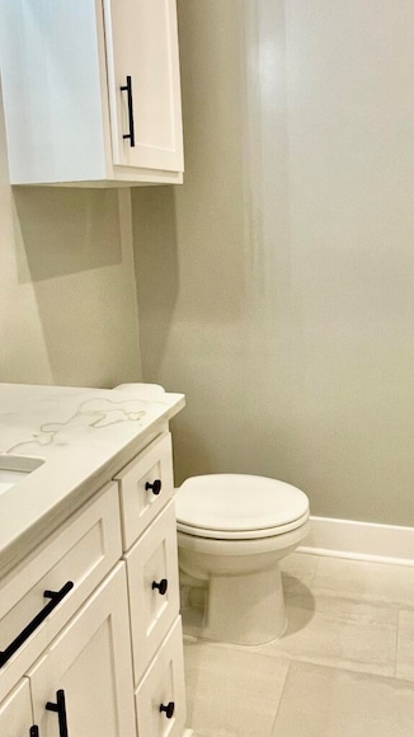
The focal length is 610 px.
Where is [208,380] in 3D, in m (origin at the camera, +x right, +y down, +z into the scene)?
(0.01, 0.03, 2.24)

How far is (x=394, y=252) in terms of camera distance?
6.19ft

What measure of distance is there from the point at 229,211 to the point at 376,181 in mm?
501

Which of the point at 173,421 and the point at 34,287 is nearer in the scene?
the point at 34,287

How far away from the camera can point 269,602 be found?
1.86 meters

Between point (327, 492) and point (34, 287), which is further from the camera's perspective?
point (327, 492)

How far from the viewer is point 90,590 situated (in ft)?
3.43

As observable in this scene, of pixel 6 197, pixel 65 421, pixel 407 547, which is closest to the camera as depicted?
pixel 65 421

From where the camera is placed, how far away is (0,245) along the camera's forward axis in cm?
148

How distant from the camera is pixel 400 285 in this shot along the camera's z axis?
6.26 feet

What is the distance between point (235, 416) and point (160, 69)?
3.91 feet

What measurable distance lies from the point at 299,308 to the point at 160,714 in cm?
120

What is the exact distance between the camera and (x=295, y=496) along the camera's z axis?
1845mm

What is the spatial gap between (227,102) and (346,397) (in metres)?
1.07

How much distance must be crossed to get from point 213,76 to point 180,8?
0.83 feet

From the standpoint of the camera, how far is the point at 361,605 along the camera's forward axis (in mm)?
1999

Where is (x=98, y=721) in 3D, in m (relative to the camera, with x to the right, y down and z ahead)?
(-0.17, 0.56, 1.09)

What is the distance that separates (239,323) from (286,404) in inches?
12.9

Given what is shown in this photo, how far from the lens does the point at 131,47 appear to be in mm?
1463

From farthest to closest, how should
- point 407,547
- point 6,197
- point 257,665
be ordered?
point 407,547 > point 257,665 > point 6,197

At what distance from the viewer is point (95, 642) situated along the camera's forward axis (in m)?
1.07

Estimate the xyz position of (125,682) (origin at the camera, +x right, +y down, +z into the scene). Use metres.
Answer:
(-0.14, 0.55, 1.18)
